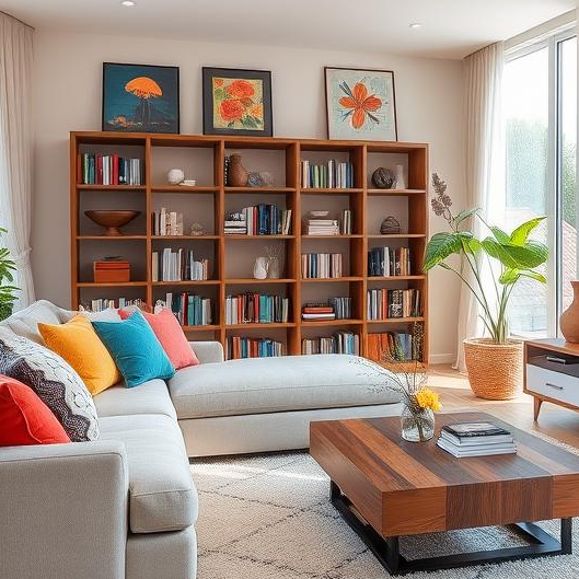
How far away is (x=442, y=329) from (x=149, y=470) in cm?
492

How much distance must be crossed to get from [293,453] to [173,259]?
2.47 meters

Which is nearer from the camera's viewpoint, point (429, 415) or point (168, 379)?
point (429, 415)

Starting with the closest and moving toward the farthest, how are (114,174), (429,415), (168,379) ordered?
(429,415) < (168,379) < (114,174)

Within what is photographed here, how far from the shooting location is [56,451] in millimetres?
2173

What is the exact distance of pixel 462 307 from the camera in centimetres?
667

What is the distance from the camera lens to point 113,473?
7.04ft

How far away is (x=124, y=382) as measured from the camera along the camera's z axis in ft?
12.6

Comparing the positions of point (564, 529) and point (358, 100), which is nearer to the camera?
point (564, 529)

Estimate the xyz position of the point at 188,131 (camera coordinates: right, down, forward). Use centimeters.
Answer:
(-78, -124, 633)

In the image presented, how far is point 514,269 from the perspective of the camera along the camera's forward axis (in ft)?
17.6

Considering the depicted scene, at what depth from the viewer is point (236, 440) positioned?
3.87 m

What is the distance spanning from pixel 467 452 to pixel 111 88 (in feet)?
14.7

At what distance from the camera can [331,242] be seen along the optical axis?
6604mm

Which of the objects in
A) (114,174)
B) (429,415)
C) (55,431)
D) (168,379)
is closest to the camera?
(55,431)

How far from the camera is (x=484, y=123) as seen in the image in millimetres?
6332

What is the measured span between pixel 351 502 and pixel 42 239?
4.14m

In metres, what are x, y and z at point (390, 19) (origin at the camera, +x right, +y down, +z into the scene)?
(0.72, -1.91, 5.55)

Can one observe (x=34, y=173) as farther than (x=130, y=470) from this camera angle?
Yes

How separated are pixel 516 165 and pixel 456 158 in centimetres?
76

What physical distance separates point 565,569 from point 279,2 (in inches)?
156

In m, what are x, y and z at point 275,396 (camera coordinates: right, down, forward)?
(-0.06, 0.52, 3.89)

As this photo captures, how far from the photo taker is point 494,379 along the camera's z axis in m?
5.43
